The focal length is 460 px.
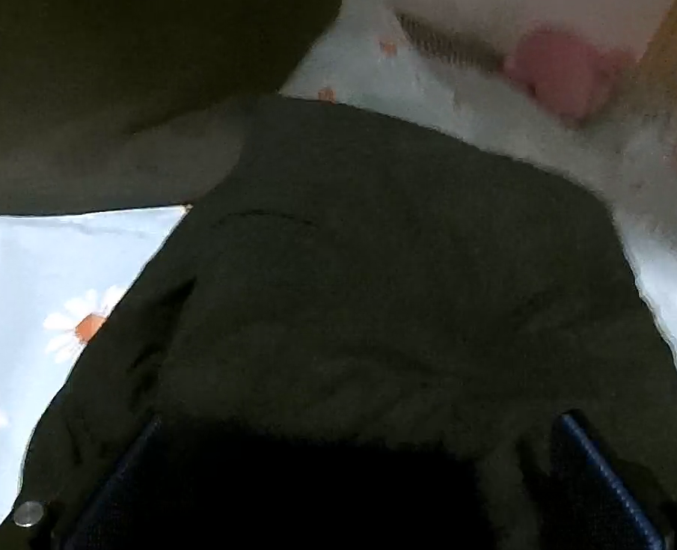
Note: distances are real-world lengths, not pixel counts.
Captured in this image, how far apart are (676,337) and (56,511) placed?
51.0cm

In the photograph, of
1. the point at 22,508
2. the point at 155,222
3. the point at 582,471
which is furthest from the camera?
the point at 155,222

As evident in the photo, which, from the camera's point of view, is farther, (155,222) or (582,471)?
(155,222)

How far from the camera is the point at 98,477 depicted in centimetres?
7.7

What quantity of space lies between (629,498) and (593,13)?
4.613 ft

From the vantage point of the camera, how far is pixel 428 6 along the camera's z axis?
102.1cm

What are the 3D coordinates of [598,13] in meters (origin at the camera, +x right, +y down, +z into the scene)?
(0.723, -0.763, 1.019)

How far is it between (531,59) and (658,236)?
0.46 meters

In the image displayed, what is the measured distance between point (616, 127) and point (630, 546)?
0.91m

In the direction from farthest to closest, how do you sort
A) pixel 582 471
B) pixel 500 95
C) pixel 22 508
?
1. pixel 500 95
2. pixel 582 471
3. pixel 22 508

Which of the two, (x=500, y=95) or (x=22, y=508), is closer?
(x=22, y=508)

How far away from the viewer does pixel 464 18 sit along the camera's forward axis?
1.04 m

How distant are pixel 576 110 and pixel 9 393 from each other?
3.041ft

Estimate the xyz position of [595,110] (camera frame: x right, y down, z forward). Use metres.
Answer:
(0.496, -0.330, 0.768)

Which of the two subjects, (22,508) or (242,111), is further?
(242,111)

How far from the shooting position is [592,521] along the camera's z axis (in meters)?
0.08

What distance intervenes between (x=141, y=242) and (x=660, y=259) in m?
0.59

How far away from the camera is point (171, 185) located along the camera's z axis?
0.935 feet

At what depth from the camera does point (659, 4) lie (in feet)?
3.20

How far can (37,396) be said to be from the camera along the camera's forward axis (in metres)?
0.17

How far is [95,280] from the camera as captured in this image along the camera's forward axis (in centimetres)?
23.1

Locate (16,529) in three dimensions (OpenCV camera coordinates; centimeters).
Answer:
(-5.7, 4.3, 5.7)

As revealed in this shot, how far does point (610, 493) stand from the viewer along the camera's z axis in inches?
2.86
